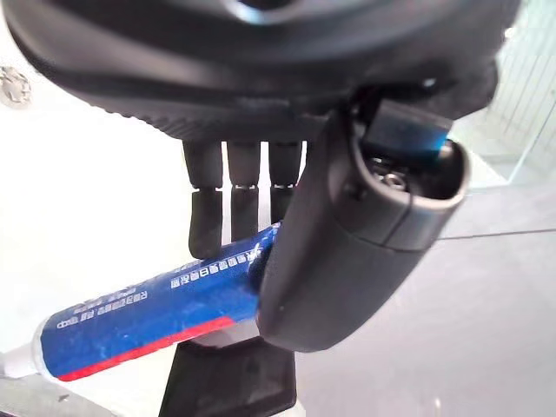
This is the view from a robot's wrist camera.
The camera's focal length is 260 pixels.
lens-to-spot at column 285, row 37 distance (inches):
1.6
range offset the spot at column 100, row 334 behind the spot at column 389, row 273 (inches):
2.4
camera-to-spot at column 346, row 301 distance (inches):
2.5
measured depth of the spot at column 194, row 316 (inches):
4.6
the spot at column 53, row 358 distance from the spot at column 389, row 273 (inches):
5.8
